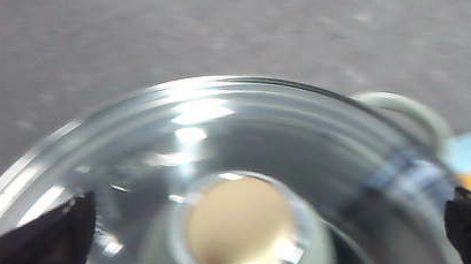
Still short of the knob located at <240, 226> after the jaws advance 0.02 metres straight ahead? yes
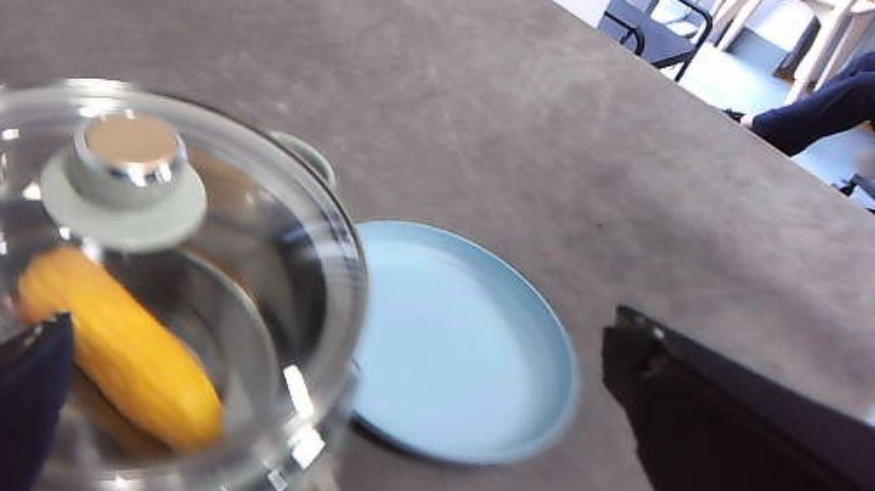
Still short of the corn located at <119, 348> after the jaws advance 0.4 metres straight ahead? no
